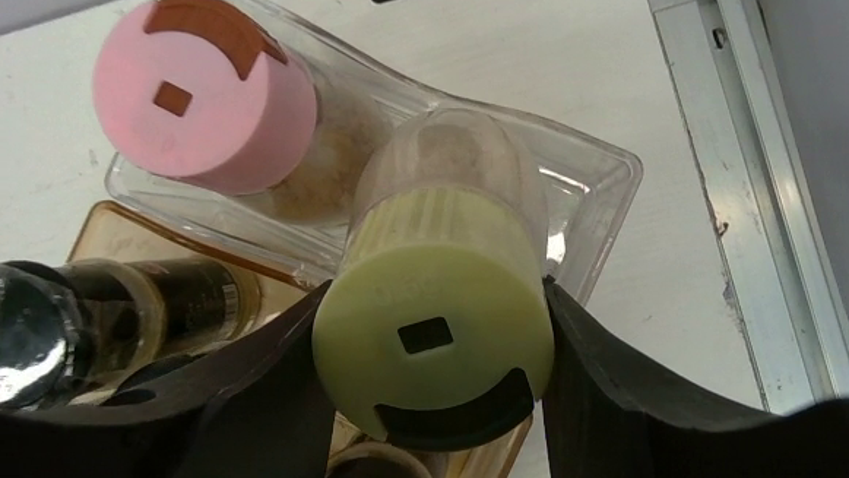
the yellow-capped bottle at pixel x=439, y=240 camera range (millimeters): 105
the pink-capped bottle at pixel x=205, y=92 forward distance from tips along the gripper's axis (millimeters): 33
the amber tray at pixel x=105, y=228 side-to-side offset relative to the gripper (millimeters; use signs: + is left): 115
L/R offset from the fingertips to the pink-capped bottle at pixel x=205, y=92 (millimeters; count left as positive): 58
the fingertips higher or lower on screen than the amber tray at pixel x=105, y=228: lower
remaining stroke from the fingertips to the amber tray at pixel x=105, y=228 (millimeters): 39
